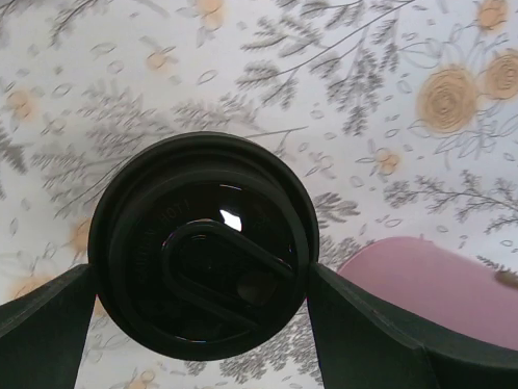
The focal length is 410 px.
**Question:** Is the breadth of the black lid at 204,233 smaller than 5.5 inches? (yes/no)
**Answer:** yes

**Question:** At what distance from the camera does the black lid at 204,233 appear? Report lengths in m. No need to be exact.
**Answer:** 0.14 metres

